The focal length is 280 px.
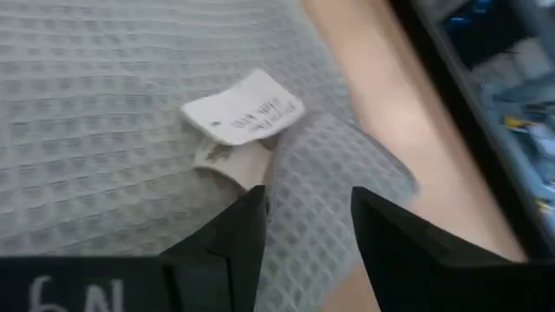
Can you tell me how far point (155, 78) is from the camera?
12.4cm

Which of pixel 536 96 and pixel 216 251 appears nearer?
pixel 216 251

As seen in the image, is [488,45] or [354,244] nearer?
[354,244]

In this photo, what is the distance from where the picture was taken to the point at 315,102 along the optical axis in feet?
0.549

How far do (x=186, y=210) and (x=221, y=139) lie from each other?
33mm

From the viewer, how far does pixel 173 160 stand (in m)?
0.116

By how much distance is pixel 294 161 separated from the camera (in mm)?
132

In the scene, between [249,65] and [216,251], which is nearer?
[216,251]

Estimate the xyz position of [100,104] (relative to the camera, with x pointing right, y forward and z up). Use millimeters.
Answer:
(-69, 109, 20)

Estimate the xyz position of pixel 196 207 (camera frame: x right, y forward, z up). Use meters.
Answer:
(-0.033, 0.114, -0.021)

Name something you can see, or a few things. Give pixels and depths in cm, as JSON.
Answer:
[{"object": "white tag", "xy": [244, 107], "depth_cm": 13.9}]

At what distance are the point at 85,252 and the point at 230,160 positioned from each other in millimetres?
62

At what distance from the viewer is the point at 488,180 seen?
0.772 ft

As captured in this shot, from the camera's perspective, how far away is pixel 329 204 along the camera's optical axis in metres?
0.130

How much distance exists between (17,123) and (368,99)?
0.184 metres

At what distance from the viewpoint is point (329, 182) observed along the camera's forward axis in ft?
0.440

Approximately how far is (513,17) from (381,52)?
2.560 meters

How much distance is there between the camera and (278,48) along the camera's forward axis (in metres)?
0.168
